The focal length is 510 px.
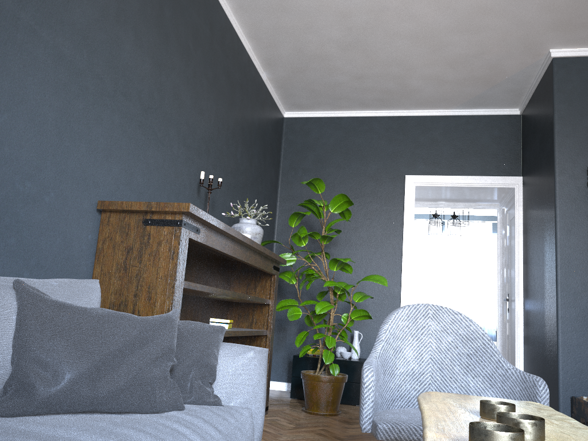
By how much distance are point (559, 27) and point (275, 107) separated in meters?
2.70

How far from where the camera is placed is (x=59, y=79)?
2059mm

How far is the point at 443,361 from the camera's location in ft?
6.60

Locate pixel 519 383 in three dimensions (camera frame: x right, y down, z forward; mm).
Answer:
(810, 554, 1825)

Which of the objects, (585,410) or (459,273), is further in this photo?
(459,273)

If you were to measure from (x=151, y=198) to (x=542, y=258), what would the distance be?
3192 millimetres

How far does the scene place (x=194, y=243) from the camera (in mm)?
3209

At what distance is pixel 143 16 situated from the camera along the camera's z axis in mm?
2685

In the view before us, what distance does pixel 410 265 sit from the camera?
513 cm

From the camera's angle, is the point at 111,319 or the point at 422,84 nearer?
the point at 111,319

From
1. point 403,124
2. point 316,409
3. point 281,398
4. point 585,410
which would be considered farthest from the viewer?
point 403,124

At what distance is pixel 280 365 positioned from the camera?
206 inches

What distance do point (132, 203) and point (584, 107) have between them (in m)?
3.56

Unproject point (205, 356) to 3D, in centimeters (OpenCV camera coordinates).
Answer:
(-29, 42, 167)

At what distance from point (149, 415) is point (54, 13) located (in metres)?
1.60

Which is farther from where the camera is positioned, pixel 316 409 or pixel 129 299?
pixel 316 409

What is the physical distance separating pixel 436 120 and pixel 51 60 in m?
4.20

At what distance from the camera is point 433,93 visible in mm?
5020

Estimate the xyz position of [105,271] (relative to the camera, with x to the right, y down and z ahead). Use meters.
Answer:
(-0.84, 0.19, 2.28)

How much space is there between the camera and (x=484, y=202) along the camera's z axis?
596 cm

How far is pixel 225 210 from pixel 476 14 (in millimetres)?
2370

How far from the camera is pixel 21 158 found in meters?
1.87

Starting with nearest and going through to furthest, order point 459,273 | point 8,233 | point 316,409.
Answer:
point 8,233, point 316,409, point 459,273
